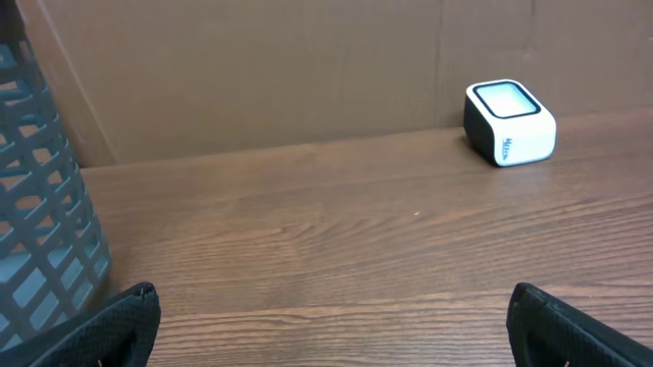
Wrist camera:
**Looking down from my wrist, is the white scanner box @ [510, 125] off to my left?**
nope

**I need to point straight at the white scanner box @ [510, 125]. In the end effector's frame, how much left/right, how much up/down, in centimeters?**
24.3 cm to the right and 5.1 cm down

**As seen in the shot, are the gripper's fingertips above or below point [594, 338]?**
above

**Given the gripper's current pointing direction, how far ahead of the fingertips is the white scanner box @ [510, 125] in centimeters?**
approximately 35.9 cm

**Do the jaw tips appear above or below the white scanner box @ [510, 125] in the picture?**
below

